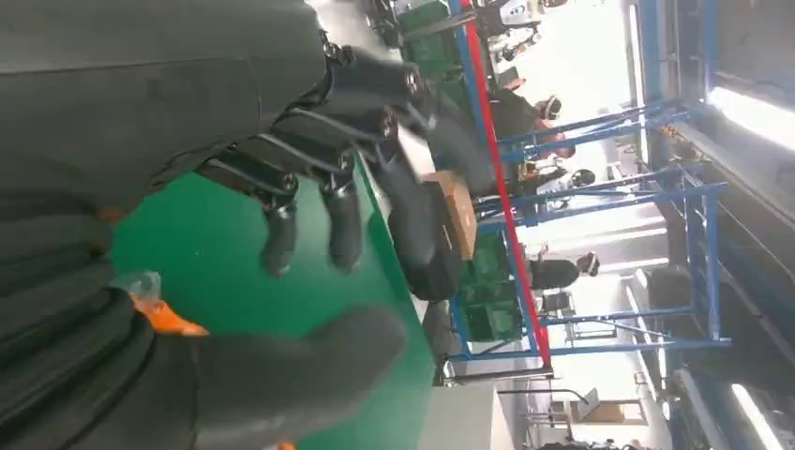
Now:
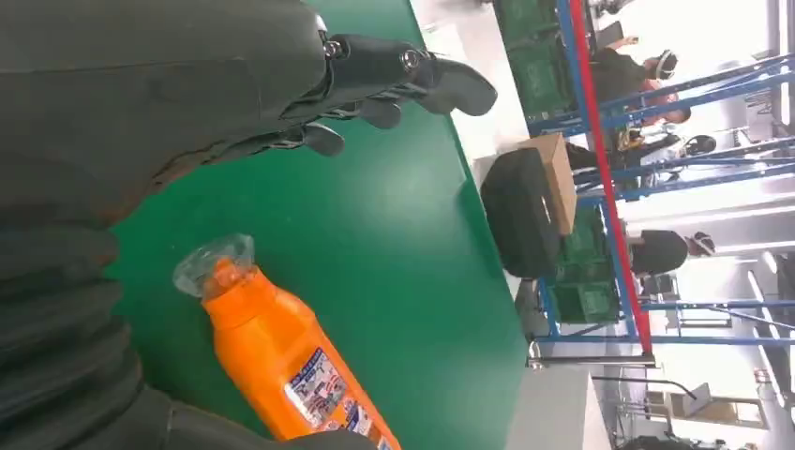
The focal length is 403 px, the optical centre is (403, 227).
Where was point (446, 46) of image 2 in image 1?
hidden
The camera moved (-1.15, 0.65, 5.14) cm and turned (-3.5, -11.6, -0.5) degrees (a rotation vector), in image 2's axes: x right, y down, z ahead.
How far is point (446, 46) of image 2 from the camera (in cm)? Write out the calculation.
Same point in image 1: hidden, so can't triangulate
Depth ≈ 80.6 cm
